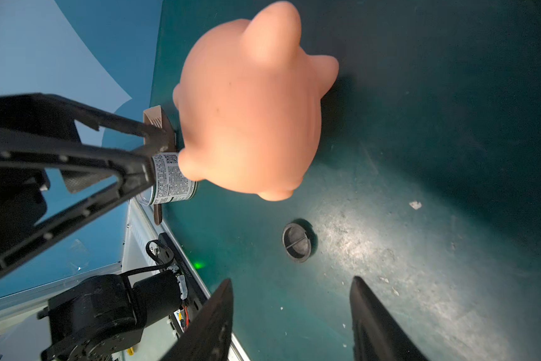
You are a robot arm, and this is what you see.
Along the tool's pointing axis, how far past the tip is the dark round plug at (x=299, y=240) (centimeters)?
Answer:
9.6
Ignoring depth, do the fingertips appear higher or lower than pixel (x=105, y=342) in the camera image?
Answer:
Higher
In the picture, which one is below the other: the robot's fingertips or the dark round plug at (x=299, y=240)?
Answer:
The robot's fingertips
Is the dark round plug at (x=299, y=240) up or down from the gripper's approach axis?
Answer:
down
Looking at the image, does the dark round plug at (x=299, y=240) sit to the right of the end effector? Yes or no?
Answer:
Yes
